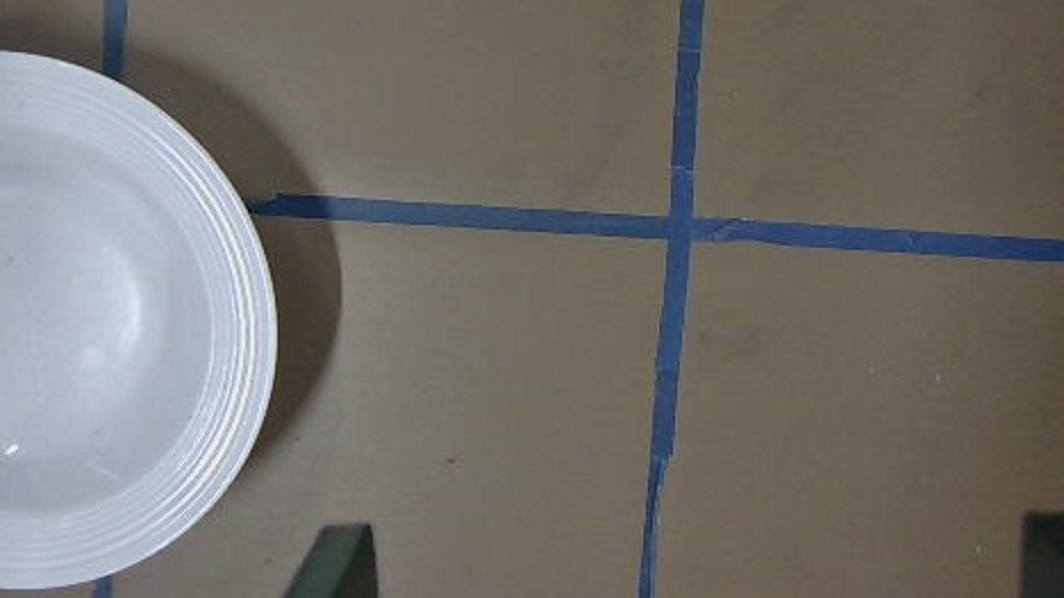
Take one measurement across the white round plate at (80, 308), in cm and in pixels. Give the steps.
Actual size ≈ 21.6 cm
Edges: (78, 69), (78, 580)
Size in pixels = 580 - 69 = 511 px
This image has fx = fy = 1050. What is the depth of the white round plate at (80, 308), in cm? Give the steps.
Distance from the camera = focal length · actual size / size in pixels = 1050 · 21.6 / 511 = 44.4 cm
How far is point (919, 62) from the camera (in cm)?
44.8
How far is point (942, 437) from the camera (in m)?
0.464
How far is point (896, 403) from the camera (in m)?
0.462
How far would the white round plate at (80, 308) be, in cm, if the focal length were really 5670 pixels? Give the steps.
Distance from the camera = focal length · actual size / size in pixels = 5670 · 21.6 / 511 = 239.7 cm
